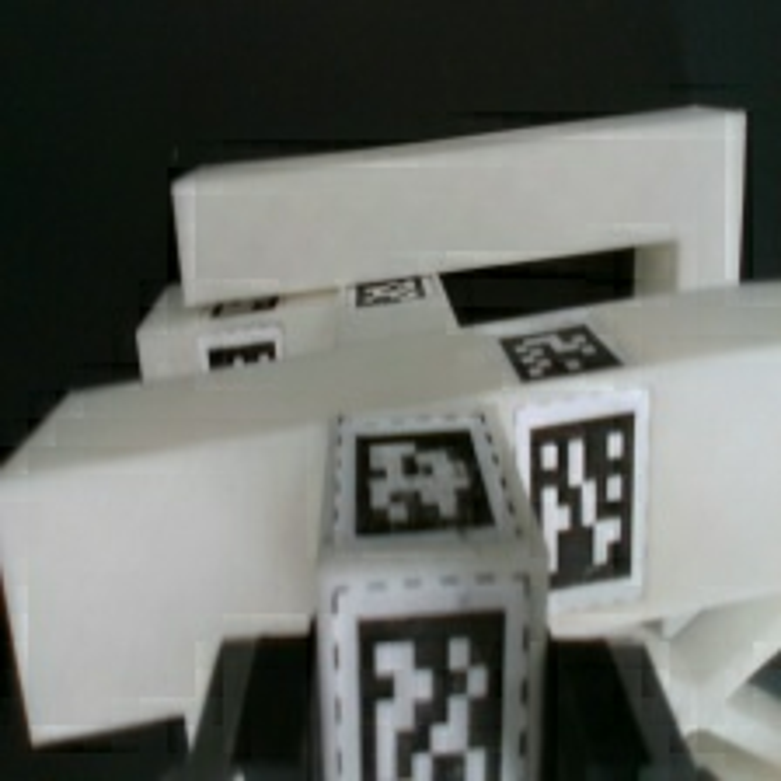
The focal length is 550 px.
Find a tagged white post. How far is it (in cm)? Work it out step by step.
Position in the image: (427, 559)
Edge pixels: (319, 594), (545, 594)
Apparent size = 545 − 319 = 226 px
Real size ≈ 2.9 cm
Distance from the camera = focal length × real size / apparent size = 550 × 2.9 / 226 = 7.1 cm
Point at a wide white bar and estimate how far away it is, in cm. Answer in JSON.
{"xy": [193, 472], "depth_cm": 10.9}
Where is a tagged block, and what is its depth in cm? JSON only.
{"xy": [577, 472], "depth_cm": 11.0}
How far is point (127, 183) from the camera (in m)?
0.188
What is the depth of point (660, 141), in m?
0.164
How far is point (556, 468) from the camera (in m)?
0.109
